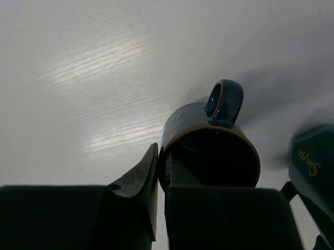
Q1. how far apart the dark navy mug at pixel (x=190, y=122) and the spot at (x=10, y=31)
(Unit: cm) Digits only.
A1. 20.9

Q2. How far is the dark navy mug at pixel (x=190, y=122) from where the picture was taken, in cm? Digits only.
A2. 13.2

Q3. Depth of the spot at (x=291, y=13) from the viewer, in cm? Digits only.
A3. 16.9

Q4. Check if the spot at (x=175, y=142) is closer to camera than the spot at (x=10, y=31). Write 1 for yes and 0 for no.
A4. 1

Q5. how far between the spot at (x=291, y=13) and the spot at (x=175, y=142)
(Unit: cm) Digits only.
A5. 14.9

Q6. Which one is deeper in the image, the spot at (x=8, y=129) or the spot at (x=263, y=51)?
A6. spot at (x=8, y=129)

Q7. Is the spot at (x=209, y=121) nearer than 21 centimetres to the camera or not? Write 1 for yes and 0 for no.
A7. 1

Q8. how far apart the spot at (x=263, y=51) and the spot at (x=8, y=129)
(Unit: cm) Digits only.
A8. 29.4

